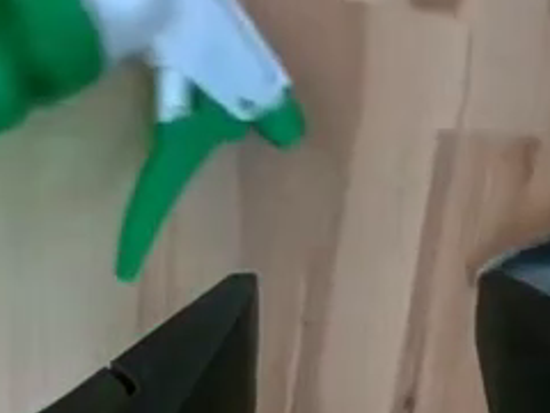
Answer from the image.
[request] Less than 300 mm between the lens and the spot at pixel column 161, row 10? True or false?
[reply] True.
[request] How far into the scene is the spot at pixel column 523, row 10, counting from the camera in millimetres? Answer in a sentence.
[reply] The camera is 255 mm from the spot at pixel column 523, row 10.
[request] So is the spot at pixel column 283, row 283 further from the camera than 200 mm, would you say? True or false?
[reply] True.
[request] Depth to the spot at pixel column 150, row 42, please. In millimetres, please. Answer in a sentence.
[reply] It's roughly 200 mm from the lens.
